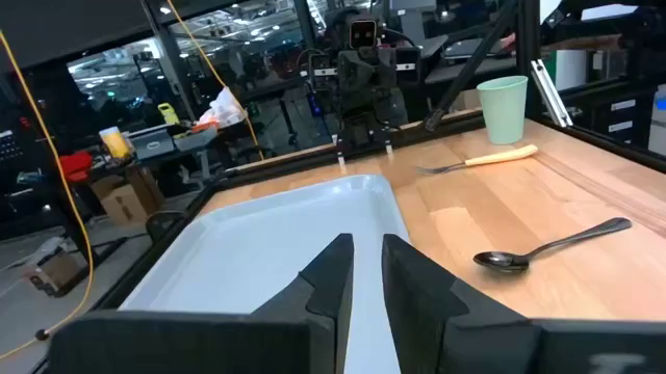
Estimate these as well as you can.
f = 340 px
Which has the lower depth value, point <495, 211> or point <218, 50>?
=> point <495, 211>
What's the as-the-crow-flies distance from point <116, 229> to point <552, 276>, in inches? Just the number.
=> 145.7
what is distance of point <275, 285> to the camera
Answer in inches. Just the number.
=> 15.9
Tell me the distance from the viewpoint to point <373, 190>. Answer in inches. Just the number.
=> 22.7
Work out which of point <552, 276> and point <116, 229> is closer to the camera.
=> point <552, 276>
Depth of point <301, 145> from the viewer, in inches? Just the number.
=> 137.9
